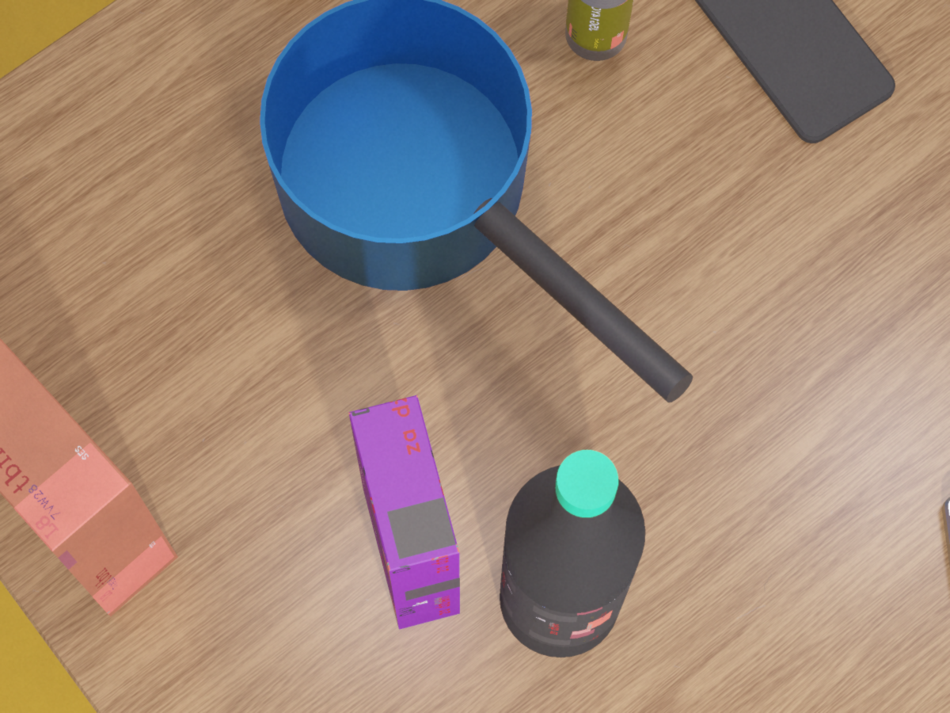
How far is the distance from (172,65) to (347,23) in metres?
0.14

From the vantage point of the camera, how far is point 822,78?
1395mm

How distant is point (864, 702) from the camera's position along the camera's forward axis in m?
1.28

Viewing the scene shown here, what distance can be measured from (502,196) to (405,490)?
234 millimetres

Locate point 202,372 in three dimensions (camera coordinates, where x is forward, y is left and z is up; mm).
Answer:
(1339, 177, -11)

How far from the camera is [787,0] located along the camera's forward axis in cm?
141.3

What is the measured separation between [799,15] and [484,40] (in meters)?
0.23

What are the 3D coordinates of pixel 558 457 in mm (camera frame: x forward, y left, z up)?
(1323, -53, -65)

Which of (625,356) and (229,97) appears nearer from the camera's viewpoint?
(625,356)

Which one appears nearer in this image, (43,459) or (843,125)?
(43,459)

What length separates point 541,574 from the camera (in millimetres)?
1098

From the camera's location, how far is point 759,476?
4.330 ft

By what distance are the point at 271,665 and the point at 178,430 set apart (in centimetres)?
16.4

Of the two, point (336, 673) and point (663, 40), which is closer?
point (336, 673)

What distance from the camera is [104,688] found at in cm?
127.7

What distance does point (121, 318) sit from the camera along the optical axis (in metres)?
1.35

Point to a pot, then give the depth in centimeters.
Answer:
(421, 161), 138.0 centimeters

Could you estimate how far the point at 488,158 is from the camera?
1381 millimetres
